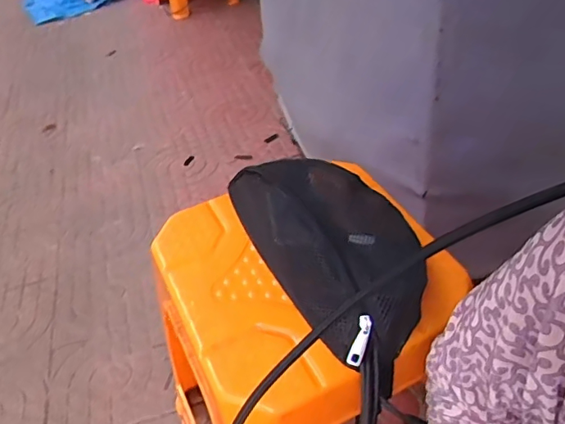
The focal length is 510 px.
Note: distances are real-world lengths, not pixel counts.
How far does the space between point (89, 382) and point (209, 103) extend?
112.6cm

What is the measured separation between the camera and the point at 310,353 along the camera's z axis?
46.4cm

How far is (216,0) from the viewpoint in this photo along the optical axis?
8.236 feet

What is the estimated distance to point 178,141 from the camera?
5.399ft

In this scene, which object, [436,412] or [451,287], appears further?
[451,287]

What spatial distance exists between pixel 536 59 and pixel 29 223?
51.84 inches

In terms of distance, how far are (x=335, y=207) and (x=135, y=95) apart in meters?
1.661

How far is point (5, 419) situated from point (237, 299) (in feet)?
2.251

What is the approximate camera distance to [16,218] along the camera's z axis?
1.445 metres

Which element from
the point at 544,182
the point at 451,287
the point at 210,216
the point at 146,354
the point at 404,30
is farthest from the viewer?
the point at 146,354

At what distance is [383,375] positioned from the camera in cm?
45.4

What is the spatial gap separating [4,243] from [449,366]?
132.6 cm

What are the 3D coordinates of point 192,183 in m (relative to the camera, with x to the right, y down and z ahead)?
(-0.261, -0.082, 1.479)

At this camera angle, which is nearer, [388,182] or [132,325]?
[388,182]

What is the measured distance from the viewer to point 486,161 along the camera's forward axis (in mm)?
816

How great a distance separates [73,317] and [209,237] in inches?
27.22

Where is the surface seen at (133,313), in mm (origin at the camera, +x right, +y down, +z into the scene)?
(-329, 225, 1122)

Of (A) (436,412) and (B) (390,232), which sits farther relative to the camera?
(B) (390,232)

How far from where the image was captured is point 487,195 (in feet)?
2.739

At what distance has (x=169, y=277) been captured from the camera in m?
0.546

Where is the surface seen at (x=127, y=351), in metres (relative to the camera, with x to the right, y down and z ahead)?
(-0.320, 0.288, 1.046)

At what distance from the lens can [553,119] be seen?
2.676 feet

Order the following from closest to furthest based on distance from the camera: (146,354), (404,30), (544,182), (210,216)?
(210,216) < (404,30) < (544,182) < (146,354)
